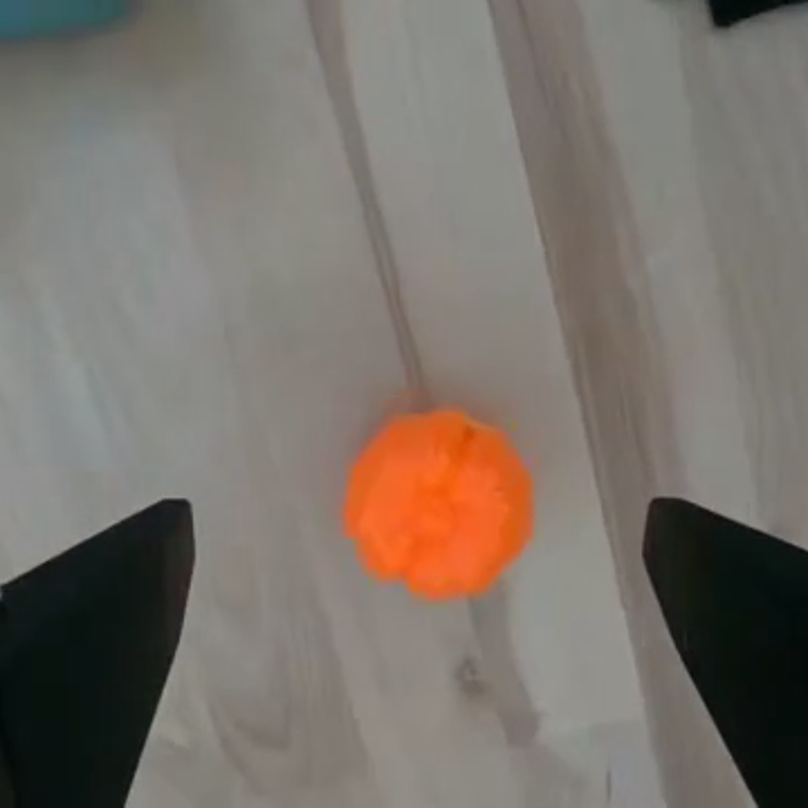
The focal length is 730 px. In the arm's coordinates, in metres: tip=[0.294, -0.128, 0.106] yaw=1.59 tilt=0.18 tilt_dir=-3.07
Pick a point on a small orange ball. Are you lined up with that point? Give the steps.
Small orange ball: pixel (438, 499)
Where the gripper would land: (403, 428)
Error right in the image ~ 0.009 m
Error up in the image ~ -0.015 m
Image right, in the arm's axes = (cos(yaw), sin(yaw)) = (cos(1.59), sin(1.59)) = (-0.019, 1.000)
Image up, in the arm's axes = (-sin(yaw), cos(yaw)) = (-1.000, -0.019)
Move = error right * image right + error up * image up = 0.009 * (-0.019, 1.000) + (-0.015) * (-1.000, -0.019) = (0.015, 0.009) m
New position = tip + move = (0.294, -0.128) + (0.015, 0.009) = (0.309, -0.119) m
Distance to move = sqrt(0.015**2 + 0.009**2) = 0.017 m
Lined up (within 0.02 m)? 0.017 < 0.02, so yes
